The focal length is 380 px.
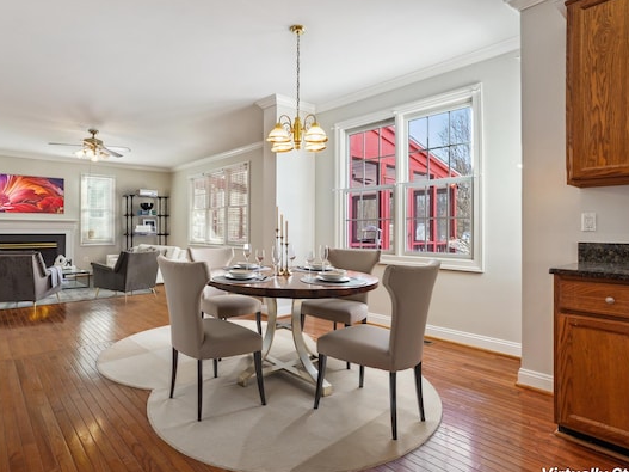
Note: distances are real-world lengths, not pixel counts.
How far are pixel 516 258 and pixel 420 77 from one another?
202 cm

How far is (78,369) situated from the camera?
115 inches

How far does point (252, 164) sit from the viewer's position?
6844 millimetres

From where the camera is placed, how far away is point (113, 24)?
2.85 metres

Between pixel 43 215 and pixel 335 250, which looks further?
pixel 43 215

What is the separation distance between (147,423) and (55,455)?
46 centimetres

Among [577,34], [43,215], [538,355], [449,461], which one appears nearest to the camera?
[449,461]

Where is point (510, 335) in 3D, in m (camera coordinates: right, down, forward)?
(1.69, 0.86, 3.44)

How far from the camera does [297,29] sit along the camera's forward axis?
9.91 ft

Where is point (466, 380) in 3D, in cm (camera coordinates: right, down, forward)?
(111, 106, 289)

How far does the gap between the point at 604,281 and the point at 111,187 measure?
914 centimetres

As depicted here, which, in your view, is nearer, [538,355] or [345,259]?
[538,355]

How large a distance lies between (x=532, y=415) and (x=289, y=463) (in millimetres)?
1532

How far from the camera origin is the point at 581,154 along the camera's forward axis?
2.30m

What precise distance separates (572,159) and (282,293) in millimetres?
1877

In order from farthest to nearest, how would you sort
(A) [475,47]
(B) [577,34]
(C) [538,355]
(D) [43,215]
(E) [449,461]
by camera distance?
(D) [43,215]
(A) [475,47]
(C) [538,355]
(B) [577,34]
(E) [449,461]

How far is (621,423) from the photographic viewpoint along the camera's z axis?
193cm

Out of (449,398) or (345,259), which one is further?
(345,259)

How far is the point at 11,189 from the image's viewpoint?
722cm

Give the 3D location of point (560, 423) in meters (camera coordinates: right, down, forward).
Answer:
(1.30, 0.99, 2.12)

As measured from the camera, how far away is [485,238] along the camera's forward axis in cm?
357

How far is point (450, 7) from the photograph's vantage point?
2.86m

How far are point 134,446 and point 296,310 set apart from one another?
4.47ft
